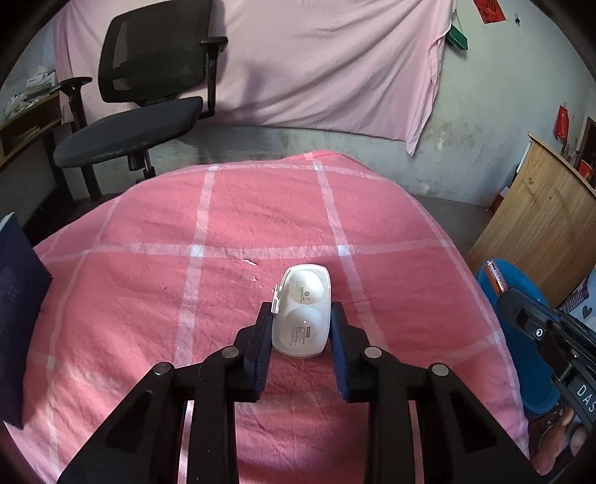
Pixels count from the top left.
> Find the depth of pixel x=400, y=157.
I'd say 115.3 centimetres.
> How far away from the viewer does pixel x=352, y=165 sit?
The camera is 24.2 centimetres from pixel x=352, y=165.
> Find the distance between pixel x=242, y=370 and the camera.
The depth is 7.2 centimetres.
> When you look at this picture and think about how far things are from the camera, which would you say is nearer, pixel x=202, y=213 or pixel x=468, y=209?
Going with pixel x=202, y=213.
